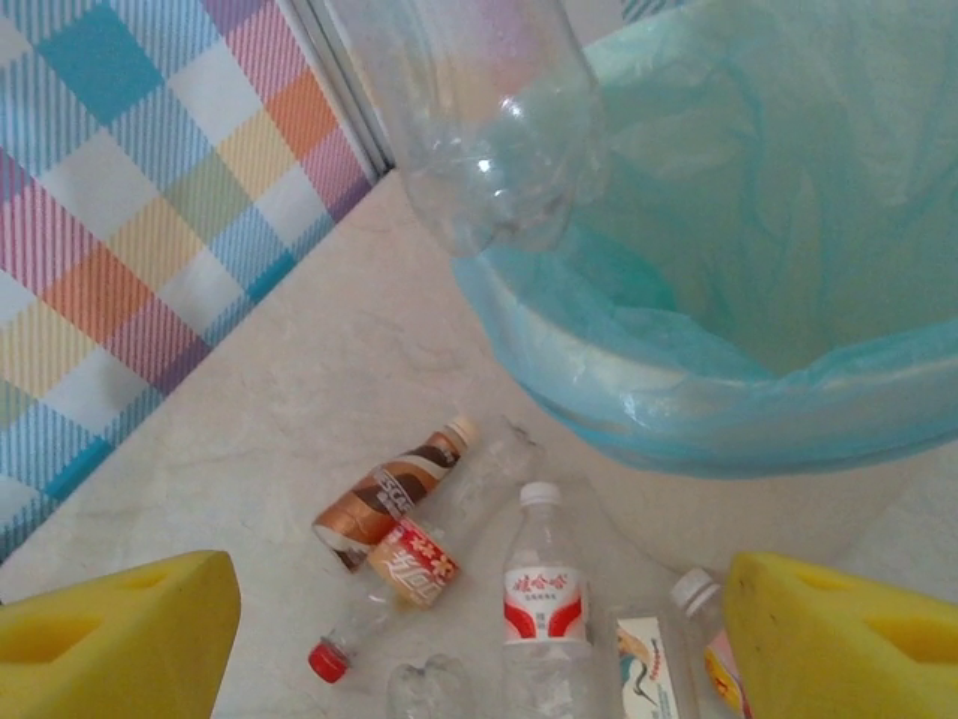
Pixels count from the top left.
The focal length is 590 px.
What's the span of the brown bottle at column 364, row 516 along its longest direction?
approx. 154 millimeters
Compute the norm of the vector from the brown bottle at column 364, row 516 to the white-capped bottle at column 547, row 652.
approx. 179 millimeters
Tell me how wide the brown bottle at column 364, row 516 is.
approx. 44 millimeters
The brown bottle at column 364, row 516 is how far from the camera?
approx. 477 millimeters
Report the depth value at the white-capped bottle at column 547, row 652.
approx. 378 millimeters
